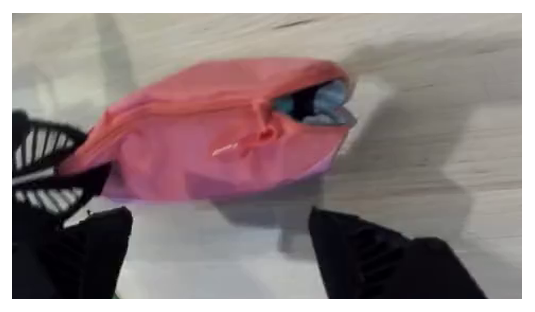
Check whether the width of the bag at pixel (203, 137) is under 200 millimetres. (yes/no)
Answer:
yes
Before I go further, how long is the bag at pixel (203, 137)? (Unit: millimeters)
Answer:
around 187 millimetres
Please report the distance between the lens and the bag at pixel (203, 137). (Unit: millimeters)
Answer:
around 252 millimetres
